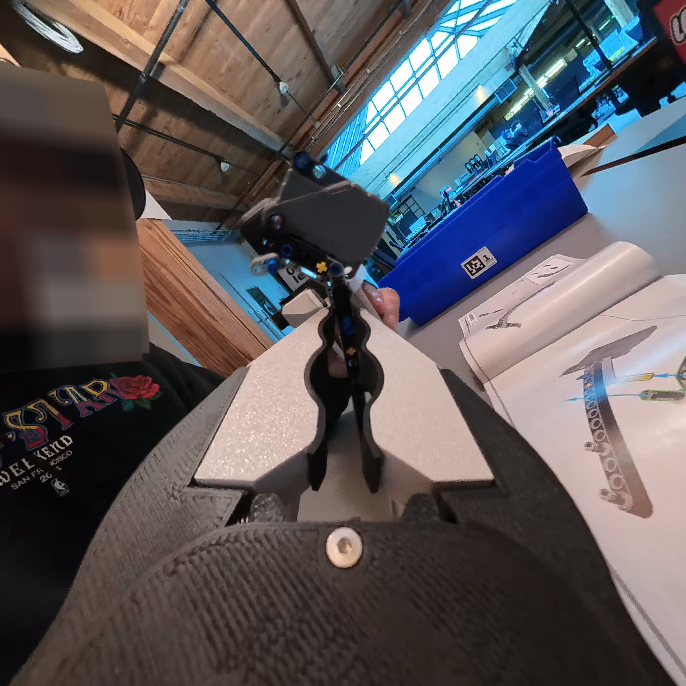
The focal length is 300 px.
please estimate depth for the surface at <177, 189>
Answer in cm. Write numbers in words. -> three hundred ninety-six centimetres
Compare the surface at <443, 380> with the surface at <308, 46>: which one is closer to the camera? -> the surface at <443, 380>
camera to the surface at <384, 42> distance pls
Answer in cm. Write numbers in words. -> four hundred eighteen centimetres
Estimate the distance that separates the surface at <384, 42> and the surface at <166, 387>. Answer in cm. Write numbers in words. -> five hundred eighty-two centimetres
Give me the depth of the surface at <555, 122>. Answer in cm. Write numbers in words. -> two hundred thirty-seven centimetres
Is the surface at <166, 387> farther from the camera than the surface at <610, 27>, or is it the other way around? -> the surface at <610, 27>
